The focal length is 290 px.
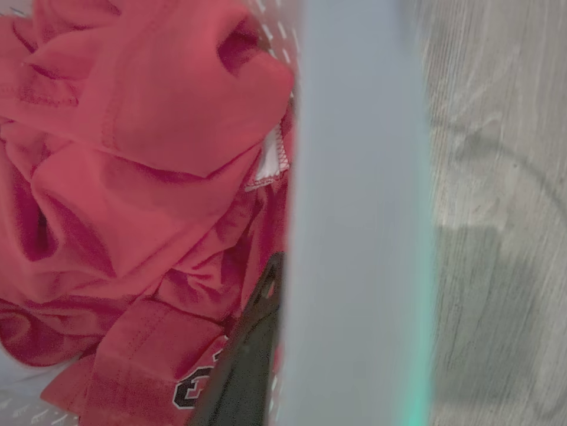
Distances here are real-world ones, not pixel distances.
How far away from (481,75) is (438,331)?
0.159 metres

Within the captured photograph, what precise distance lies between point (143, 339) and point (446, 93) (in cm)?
22.3

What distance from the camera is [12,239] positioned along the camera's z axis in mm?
157

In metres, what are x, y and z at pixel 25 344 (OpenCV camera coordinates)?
(-0.163, 0.083, 0.183)

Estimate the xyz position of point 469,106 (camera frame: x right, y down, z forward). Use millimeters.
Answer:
(110, -63, 165)

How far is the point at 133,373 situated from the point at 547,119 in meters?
0.273

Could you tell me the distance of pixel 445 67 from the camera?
16.5 centimetres

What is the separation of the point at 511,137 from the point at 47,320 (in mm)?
306

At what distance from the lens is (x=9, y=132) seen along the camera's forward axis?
0.518ft

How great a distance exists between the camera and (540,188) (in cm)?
16.3

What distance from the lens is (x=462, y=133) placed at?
0.551ft

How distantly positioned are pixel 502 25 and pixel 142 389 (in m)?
0.288

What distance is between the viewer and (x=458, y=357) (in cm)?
18.3

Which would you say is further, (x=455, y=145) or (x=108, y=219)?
(x=455, y=145)

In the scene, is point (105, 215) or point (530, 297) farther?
point (530, 297)

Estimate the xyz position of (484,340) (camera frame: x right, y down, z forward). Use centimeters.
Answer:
(12.8, 8.2, 17.9)

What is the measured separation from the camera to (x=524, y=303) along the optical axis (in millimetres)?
172

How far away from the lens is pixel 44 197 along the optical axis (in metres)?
0.147

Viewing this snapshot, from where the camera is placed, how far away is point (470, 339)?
180 millimetres

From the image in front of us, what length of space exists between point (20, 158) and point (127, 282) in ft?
0.288
